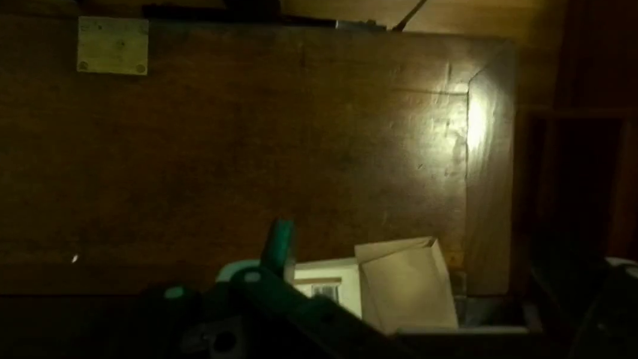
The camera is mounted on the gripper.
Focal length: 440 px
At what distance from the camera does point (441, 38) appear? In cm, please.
51 centimeters

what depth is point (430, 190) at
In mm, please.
530 millimeters

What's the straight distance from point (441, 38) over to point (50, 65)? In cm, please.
44 centimeters

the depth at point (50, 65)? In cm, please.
50 centimeters

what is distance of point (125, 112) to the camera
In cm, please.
51 centimeters

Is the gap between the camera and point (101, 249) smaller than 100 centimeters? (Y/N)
Y

